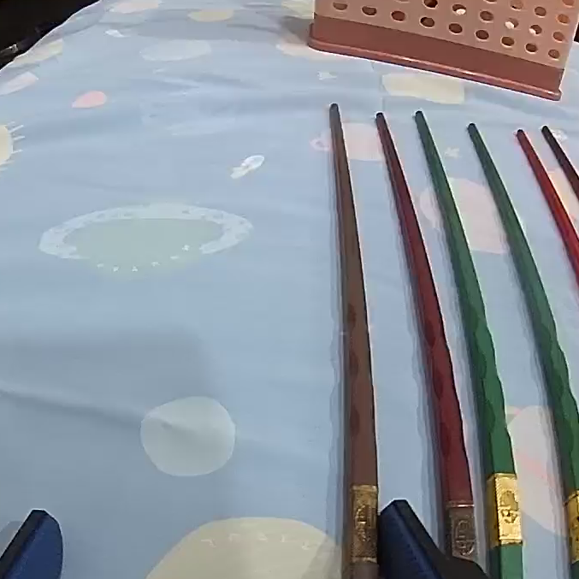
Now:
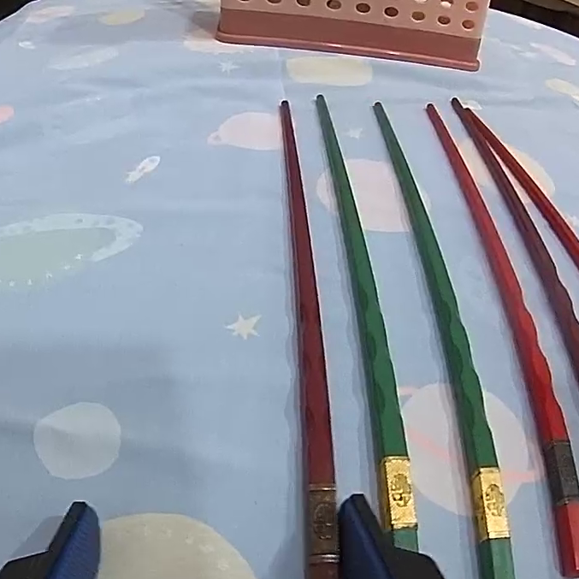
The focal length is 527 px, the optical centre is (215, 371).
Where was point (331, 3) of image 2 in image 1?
[425, 21]
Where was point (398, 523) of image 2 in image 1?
[504, 539]
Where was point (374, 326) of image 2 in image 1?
[483, 344]
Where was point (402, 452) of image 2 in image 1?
[510, 470]
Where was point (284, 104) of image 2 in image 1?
[379, 117]
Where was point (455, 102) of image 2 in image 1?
[545, 130]
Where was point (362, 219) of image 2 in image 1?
[467, 237]
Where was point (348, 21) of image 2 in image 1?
[440, 40]
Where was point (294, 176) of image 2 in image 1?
[400, 189]
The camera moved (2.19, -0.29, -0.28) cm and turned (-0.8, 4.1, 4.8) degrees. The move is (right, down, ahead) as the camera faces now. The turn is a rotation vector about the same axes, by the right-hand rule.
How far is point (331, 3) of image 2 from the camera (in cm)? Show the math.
Match in image 1: (425, 21)
Lens distortion: too large to triangulate
Estimated depth ≈ 27.0 cm
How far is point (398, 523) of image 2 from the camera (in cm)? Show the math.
Match in image 1: (504, 539)
Lens distortion: too large to triangulate
Estimated depth ≈ 11.9 cm
